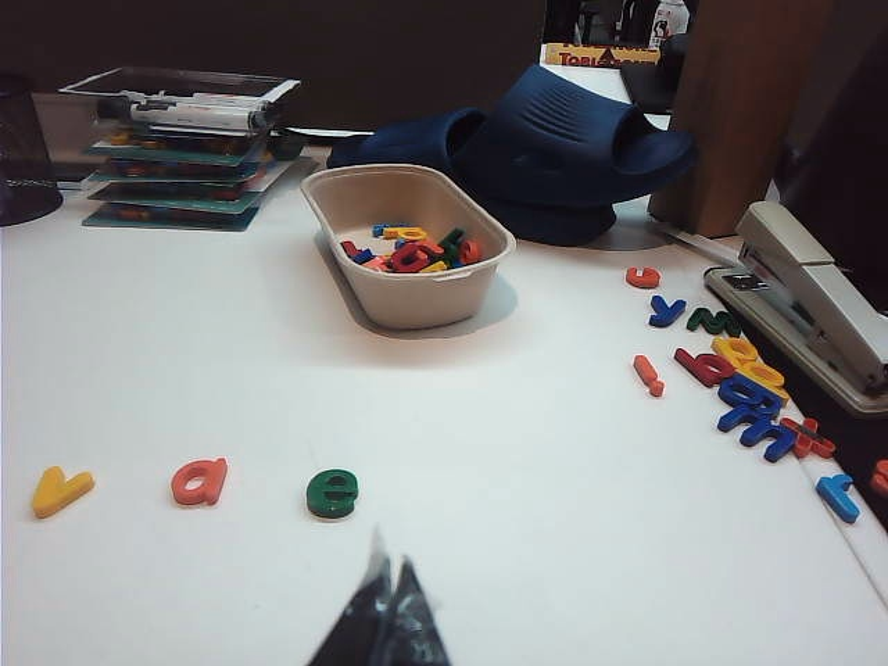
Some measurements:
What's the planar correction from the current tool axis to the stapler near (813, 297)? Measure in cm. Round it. 22 cm to the right, 10 cm down
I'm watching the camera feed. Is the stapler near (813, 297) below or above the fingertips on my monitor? above
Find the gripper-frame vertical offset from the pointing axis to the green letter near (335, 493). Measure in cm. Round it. 12 cm down
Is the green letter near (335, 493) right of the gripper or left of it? left
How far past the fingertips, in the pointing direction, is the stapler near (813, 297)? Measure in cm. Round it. 27 cm
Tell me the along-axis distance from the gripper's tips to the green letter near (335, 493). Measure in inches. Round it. 5 in
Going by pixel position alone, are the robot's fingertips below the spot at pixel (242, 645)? no
